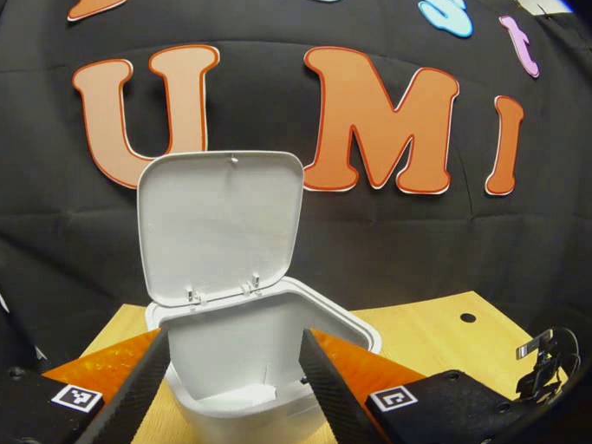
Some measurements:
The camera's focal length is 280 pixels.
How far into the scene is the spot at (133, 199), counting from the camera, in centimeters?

roughly 53.5 cm

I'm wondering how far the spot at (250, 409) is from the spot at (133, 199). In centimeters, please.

roughly 53.5 cm

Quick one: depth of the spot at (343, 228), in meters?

roughly 0.630 m

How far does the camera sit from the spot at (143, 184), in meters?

roughly 0.248 m

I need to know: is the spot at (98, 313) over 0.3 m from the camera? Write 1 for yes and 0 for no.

1

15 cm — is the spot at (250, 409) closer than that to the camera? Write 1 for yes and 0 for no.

0

